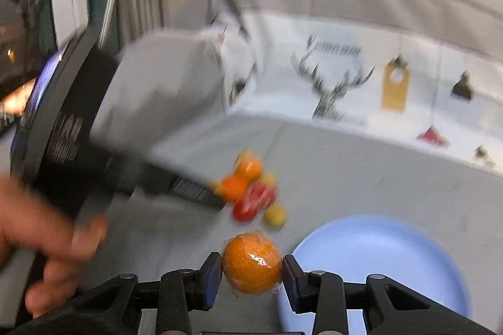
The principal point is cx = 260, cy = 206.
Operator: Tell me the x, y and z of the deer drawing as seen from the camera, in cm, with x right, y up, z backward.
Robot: (16.6, 20.2, -57.2)
